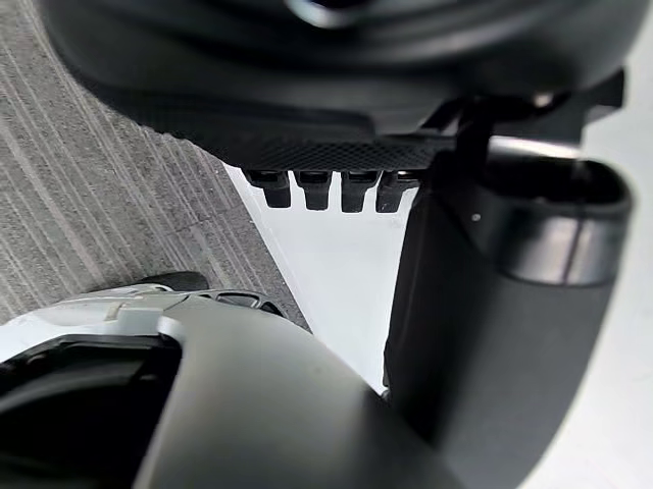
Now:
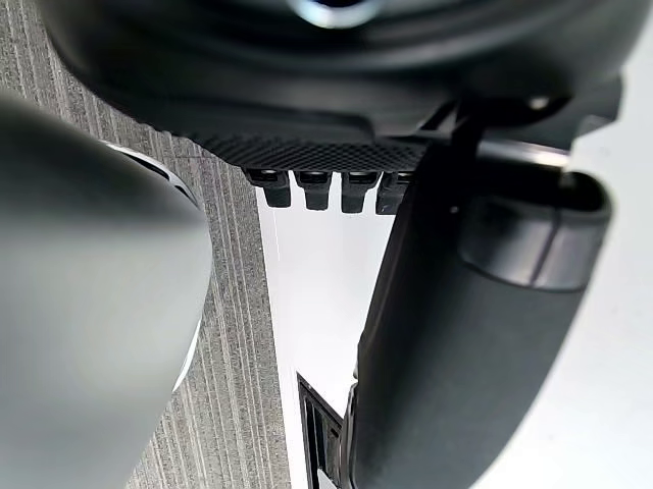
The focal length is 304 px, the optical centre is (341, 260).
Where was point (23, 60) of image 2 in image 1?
[14, 202]
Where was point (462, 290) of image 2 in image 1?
on the gripper
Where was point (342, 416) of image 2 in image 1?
hidden
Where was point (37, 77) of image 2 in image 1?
[32, 212]
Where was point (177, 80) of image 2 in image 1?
on the gripper
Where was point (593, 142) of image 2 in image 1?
hidden
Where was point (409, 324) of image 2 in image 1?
on the gripper
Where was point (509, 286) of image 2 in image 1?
on the gripper
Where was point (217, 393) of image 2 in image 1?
hidden
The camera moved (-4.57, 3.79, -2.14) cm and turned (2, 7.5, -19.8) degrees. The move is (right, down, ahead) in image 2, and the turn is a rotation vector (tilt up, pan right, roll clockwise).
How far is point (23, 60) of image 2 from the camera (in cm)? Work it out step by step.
Match in image 1: (14, 202)
Lens distortion: too large to triangulate
Depth ≈ 42.9 cm
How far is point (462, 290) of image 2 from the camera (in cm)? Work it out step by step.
Match in image 1: it moves with the camera, so can't triangulate
Depth ≈ 4.4 cm
